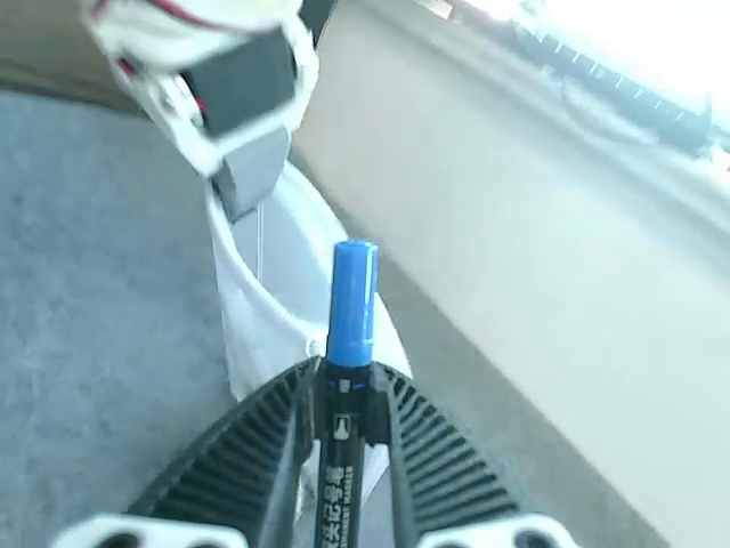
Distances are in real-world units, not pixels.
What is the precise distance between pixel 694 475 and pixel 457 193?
374 millimetres

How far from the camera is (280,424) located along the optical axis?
10.0 cm

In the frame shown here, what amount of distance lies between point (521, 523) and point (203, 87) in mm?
124

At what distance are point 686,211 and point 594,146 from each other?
0.10 metres

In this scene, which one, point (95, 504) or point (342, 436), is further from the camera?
point (95, 504)

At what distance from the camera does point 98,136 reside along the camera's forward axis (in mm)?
564

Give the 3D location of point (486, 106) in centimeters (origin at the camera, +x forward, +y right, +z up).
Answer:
(59.7, 12.4, 19.4)

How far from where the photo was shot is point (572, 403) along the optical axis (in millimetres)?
535

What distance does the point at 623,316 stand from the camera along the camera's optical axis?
50.4 centimetres

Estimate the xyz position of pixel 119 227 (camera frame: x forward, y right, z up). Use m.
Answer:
(0.454, -0.228, 0.041)

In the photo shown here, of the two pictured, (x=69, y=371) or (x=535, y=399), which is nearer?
(x=69, y=371)

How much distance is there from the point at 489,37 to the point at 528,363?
1.190ft

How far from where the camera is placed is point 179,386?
351 millimetres

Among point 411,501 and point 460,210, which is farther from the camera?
point 460,210

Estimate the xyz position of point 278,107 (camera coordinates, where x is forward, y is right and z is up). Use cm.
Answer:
(15.6, -3.0, 5.0)

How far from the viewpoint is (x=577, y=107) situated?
51.4 cm

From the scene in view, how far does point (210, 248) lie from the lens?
0.50 metres

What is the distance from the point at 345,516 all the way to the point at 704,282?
45.0cm

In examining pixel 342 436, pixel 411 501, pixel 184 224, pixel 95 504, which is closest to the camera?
pixel 411 501

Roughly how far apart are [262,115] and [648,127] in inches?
16.90

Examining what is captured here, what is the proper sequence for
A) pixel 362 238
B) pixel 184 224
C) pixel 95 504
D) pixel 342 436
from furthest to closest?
pixel 362 238, pixel 184 224, pixel 95 504, pixel 342 436

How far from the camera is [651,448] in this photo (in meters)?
0.49

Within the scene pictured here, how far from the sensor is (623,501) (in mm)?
493
